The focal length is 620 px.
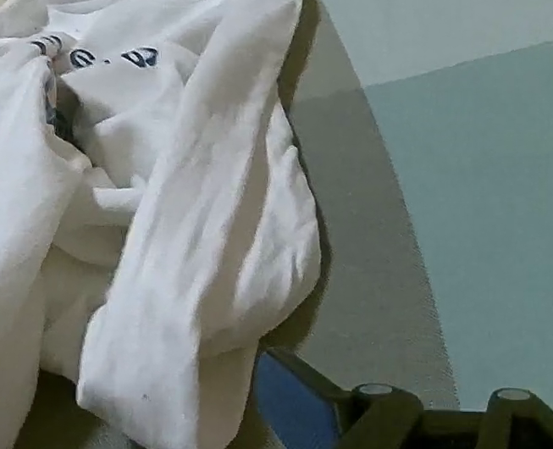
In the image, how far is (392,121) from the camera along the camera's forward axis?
0.334 metres

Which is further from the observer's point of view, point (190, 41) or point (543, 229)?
point (190, 41)

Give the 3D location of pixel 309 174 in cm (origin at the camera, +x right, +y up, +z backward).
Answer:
(1.7, 2.5, -31.9)

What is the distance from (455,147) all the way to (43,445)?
23.8 centimetres

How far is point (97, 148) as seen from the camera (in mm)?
296

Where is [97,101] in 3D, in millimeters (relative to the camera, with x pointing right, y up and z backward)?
(-95, 67, -326)

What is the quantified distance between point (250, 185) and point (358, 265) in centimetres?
5.9

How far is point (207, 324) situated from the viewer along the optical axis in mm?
224

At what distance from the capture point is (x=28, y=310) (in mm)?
234

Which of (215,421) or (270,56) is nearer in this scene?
(215,421)

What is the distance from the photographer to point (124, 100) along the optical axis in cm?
33.7

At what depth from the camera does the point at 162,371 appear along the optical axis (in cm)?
20.8

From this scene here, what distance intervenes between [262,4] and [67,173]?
19.1 cm

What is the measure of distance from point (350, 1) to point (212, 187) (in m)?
0.227

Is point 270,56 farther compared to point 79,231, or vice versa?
point 270,56

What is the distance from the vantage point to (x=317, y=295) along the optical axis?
0.272 metres

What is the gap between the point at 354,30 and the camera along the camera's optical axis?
40.0cm

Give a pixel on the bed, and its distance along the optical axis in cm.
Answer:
(545, 136), 30.6 cm

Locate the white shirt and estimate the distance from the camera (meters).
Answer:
(122, 179), 0.285 meters
